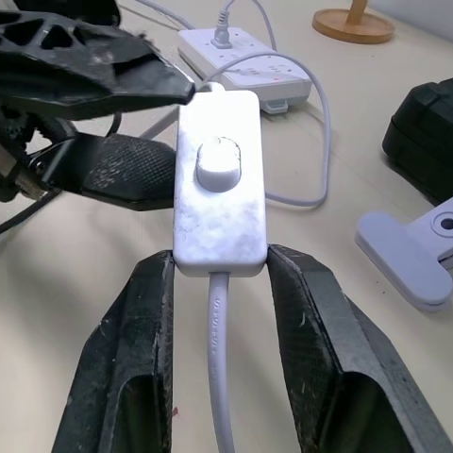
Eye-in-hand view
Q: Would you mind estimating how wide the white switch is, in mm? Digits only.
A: 25
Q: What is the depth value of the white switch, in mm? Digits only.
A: 104
